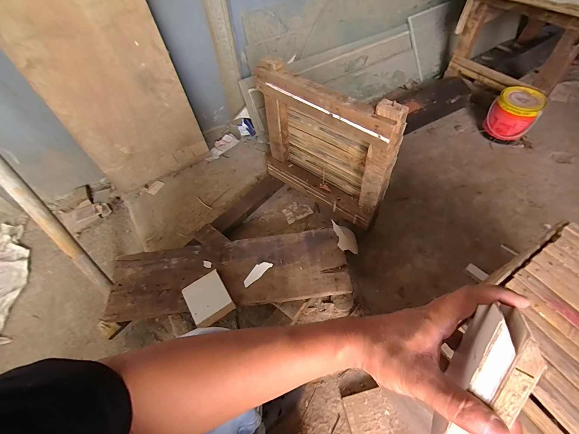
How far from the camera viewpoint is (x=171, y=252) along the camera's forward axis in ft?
2.68

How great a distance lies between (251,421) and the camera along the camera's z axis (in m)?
0.33

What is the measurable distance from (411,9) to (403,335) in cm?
168.3

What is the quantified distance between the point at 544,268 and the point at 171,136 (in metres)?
1.11

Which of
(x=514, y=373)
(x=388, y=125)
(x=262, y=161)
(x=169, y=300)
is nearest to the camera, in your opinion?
(x=514, y=373)

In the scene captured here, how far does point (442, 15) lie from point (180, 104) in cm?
139.5

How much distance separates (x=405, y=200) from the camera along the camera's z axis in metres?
0.99

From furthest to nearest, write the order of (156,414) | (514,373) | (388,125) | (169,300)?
(169,300), (388,125), (156,414), (514,373)

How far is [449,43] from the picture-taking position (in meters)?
1.47

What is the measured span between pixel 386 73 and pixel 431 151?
19.66 inches

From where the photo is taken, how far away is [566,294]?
15.30 inches

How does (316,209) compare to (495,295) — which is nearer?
(495,295)

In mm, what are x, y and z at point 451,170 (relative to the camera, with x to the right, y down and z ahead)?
(619, -177, 1060)

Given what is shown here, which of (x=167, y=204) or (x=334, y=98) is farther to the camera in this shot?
(x=167, y=204)

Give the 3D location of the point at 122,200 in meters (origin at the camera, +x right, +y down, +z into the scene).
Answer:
(-0.641, -0.063, 1.065)

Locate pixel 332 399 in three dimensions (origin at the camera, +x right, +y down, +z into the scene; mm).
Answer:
(102, 434, 660)

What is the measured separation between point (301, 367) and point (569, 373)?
34.4 centimetres

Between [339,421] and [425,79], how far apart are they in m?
1.57

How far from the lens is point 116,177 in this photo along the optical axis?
3.294 feet

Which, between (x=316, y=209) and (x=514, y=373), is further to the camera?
(x=316, y=209)

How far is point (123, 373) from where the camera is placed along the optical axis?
233 mm

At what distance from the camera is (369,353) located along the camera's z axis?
237mm

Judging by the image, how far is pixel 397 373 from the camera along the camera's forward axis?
21.9 centimetres
